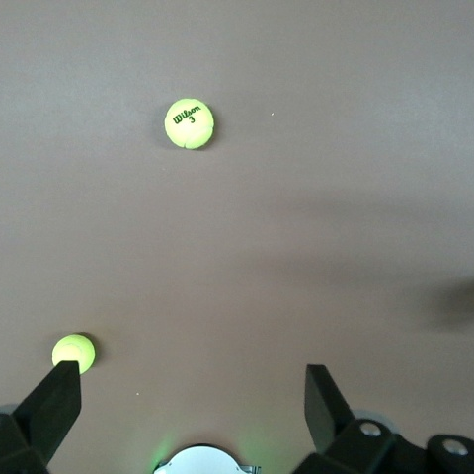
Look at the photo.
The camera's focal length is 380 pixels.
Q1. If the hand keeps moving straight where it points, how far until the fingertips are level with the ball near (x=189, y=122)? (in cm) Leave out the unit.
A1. 37.0

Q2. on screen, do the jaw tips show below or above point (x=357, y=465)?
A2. above

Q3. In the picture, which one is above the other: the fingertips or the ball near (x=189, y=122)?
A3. the ball near (x=189, y=122)

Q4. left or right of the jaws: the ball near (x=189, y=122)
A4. left

